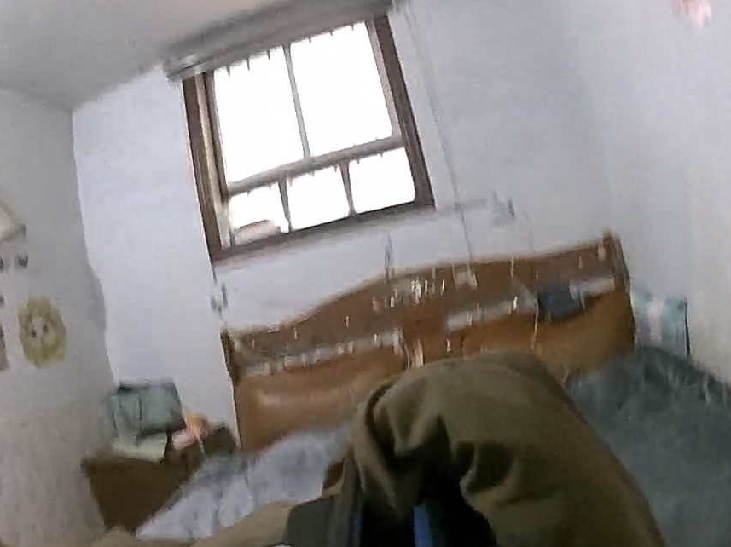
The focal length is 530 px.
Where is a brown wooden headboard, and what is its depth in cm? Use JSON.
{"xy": [405, 305], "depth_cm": 220.8}
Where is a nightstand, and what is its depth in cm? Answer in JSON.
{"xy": [130, 490], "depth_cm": 205.4}
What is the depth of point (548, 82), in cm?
208.4
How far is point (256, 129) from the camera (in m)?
2.407
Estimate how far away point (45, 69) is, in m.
1.925
